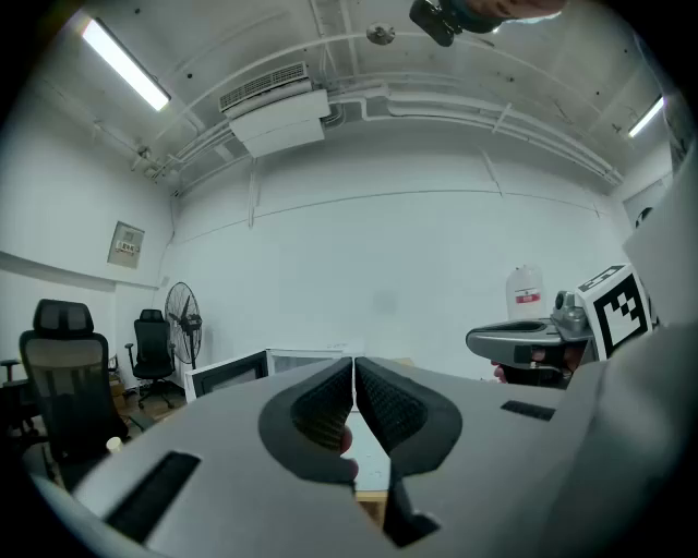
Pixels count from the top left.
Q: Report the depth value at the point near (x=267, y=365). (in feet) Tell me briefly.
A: About 2.0 ft.
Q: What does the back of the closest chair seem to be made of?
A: Black mesh
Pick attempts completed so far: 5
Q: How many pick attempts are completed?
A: 5 pick attempts
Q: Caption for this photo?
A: A fisheye view past gripper jaws into a white-walled room with office chairs and a fan.
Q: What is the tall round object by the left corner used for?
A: Blowing air to cool people
